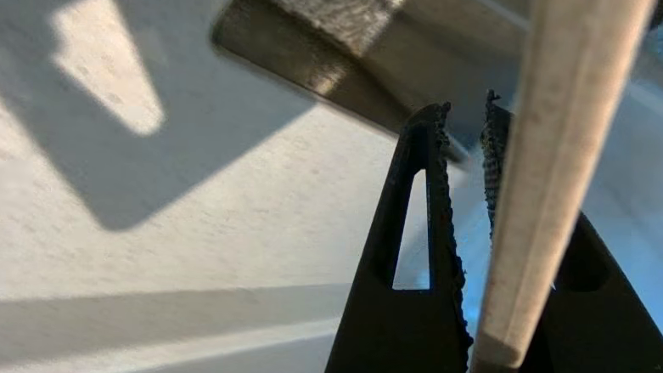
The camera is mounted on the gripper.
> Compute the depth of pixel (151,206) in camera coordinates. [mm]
The camera is 317 millimetres from pixel (151,206).
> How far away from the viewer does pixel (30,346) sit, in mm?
The camera is 315 millimetres from pixel (30,346).
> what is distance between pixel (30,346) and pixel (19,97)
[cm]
About 15 centimetres.
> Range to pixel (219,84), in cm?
Roughly 29 centimetres from the viewpoint.
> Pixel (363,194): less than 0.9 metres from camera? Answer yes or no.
yes
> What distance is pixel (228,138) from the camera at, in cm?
It's 32 centimetres away.
